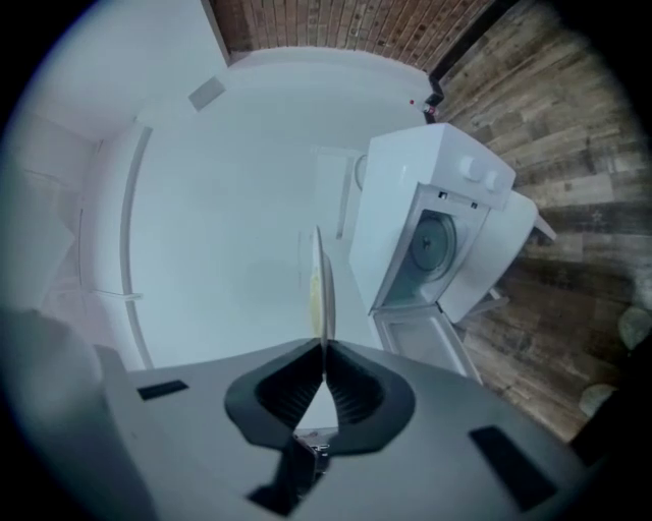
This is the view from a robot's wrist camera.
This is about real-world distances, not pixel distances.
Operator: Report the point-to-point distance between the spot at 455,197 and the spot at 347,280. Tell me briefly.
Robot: Roughly 59.5 cm in a straight line.
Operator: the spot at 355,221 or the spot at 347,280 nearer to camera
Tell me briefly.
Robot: It looks like the spot at 355,221 is nearer.
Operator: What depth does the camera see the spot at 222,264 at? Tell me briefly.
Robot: Its depth is about 69.6 cm.
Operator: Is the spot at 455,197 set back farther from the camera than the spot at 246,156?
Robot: no
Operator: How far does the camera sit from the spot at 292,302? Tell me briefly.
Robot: Estimated at 75.0 cm.
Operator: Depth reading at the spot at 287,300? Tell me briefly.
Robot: About 74.6 cm from the camera.
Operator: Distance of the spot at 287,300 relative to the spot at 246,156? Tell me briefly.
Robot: The distance is about 79.0 cm.
